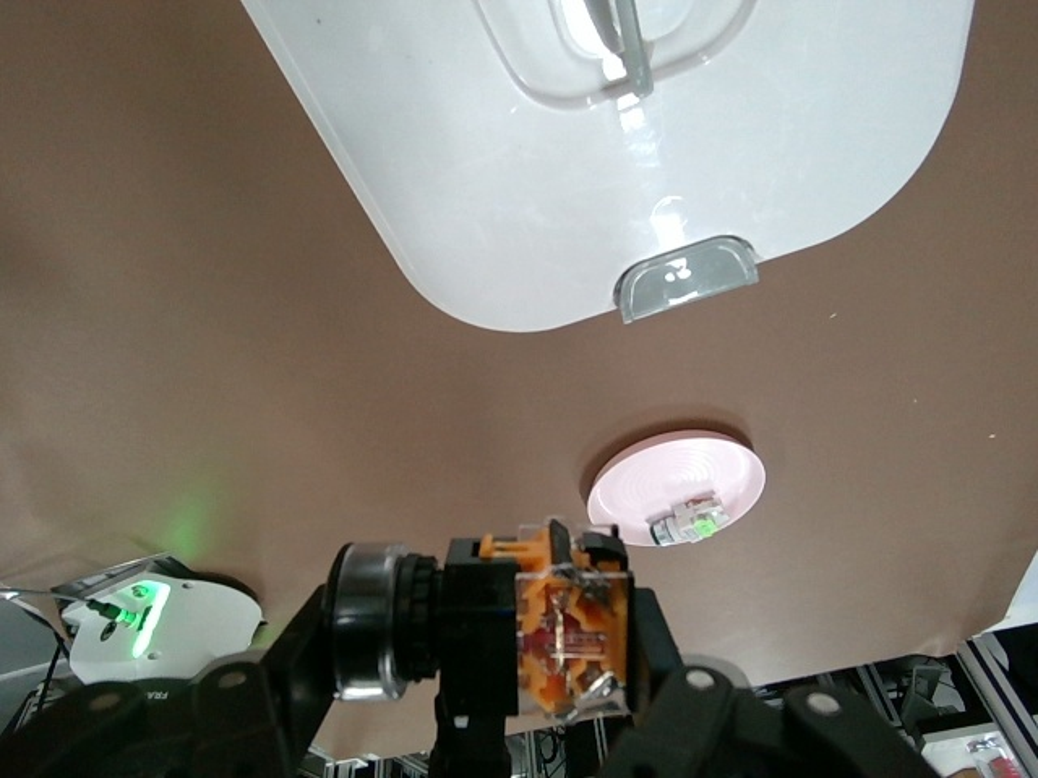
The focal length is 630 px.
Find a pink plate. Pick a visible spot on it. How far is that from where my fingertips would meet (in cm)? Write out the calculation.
Where the fingertips would meet: pixel (484, 633), depth ≈ 16.4 cm
Pink plate: pixel (669, 469), depth ≈ 63.1 cm
Forward = object depth - fingertip depth = 63.1 - 16.4 = 46.7 cm
Right of the fingertips ≈ 15.6 cm
Down from the fingertips ≈ 1.1 cm
Straight-line distance = √(forward² + right² + down²) = √(46.7² + 15.6² + 1.1²) = 49.2 cm
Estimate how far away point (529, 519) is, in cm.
68.6
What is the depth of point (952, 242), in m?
0.475
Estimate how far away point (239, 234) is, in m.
0.418
